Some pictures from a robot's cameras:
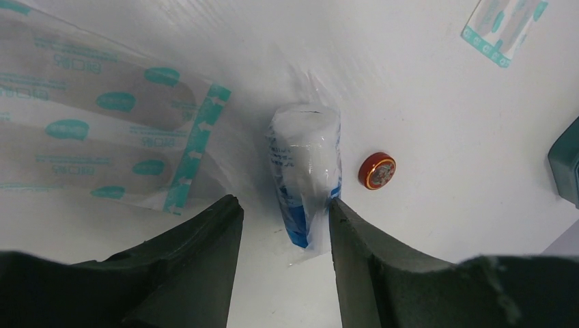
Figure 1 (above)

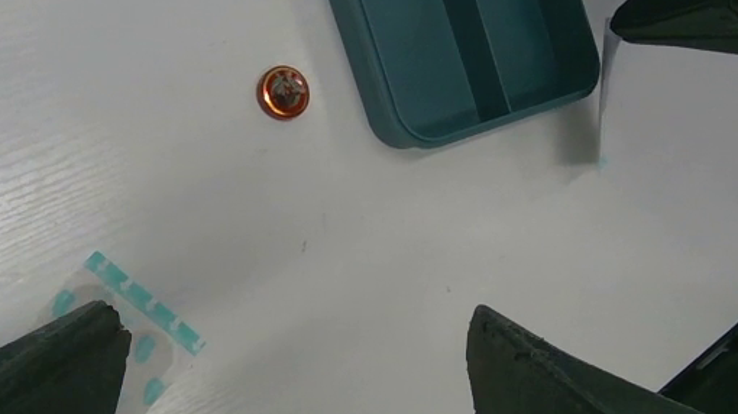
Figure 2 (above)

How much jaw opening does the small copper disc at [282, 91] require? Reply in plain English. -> Looks like 2.6cm.
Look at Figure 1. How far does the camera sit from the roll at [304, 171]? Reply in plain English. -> Roughly 13.7cm.
